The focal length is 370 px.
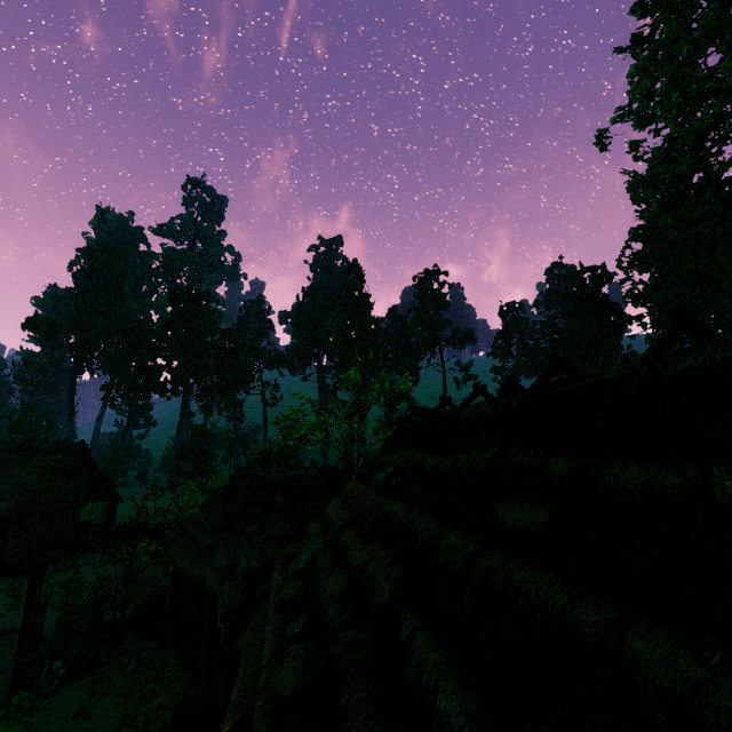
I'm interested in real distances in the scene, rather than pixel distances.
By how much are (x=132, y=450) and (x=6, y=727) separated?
196 ft

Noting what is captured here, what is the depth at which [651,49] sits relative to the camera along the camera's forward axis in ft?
104

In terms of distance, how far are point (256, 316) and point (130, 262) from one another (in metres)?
28.2

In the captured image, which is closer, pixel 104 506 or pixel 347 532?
pixel 347 532

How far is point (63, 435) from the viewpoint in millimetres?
67312

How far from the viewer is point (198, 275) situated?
220 ft

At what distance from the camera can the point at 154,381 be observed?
2076 inches

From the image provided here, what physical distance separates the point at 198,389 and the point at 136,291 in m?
30.2

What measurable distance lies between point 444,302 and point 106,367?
166 feet

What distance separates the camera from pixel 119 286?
57594mm

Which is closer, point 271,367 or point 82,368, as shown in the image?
point 271,367

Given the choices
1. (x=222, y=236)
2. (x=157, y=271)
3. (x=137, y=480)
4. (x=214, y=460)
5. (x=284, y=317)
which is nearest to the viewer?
(x=214, y=460)

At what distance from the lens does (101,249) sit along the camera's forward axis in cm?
5612

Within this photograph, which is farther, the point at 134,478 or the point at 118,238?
the point at 118,238

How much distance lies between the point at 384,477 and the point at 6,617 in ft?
66.9

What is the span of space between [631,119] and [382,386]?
35.9 m

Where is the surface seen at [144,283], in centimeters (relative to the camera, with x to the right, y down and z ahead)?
(-4486, -1681, 7419)

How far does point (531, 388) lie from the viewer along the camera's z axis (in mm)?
5055

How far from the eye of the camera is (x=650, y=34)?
1404 inches

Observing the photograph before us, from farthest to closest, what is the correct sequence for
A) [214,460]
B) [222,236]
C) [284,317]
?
1. [222,236]
2. [284,317]
3. [214,460]

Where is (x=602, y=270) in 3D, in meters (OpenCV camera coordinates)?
(26.60, -10.76, 41.22)

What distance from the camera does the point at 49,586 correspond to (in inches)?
768

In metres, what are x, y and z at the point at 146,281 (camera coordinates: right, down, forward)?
(-43.69, -16.77, 73.00)
